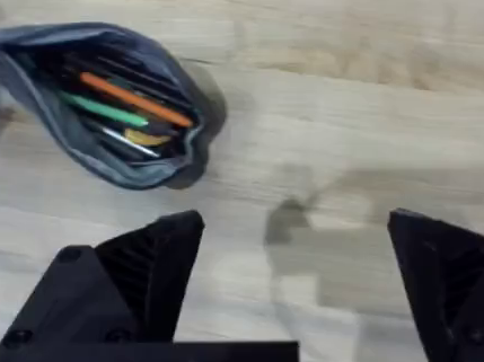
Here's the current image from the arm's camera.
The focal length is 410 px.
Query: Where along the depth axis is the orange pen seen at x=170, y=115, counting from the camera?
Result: 38.7 centimeters
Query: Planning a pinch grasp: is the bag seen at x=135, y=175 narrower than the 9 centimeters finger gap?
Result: no
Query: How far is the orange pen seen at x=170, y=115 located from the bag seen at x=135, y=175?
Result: 6.7 centimeters
